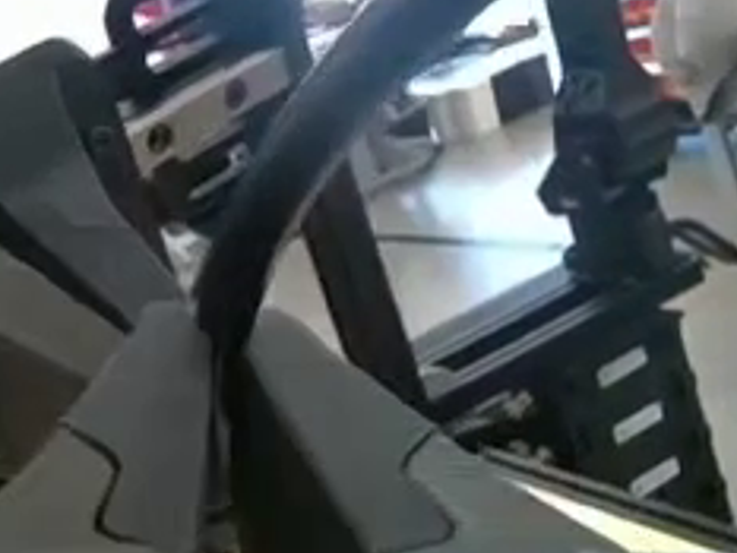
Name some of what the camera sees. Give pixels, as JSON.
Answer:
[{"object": "black cable", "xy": [289, 197]}]

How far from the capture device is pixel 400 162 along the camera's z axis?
4.874 metres

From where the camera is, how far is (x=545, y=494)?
1.953 ft

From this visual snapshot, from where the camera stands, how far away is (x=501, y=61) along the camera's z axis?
4.846 meters

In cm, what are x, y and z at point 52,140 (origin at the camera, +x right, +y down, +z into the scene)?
(-5.2, -2.2, 16.4)

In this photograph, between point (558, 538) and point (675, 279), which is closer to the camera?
point (558, 538)

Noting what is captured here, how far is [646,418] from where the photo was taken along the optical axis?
0.788 m

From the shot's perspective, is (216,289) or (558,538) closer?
(558,538)

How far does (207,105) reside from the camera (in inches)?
8.14

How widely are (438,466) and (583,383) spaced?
70.8cm

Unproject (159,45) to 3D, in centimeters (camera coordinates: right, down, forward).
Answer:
(-4.2, -4.7, 20.3)

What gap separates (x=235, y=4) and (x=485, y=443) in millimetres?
522

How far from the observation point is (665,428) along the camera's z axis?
0.796m

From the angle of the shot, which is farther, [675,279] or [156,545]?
[675,279]

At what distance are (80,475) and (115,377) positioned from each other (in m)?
0.018

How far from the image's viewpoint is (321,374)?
3.44 inches

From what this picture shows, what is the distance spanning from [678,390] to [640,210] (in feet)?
0.425

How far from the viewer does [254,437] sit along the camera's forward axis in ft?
0.293
